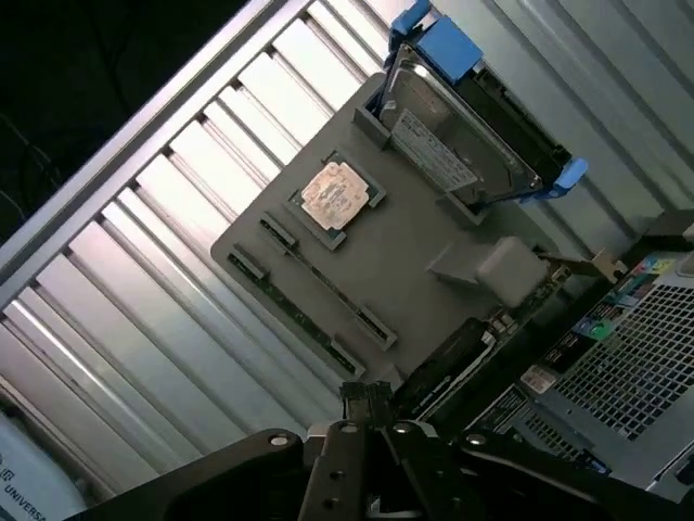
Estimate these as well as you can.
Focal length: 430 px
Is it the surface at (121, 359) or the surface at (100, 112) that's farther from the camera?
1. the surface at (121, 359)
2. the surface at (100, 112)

2

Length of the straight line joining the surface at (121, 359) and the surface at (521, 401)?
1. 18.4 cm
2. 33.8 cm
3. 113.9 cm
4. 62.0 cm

2

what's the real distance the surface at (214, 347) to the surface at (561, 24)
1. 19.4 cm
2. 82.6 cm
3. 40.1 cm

3

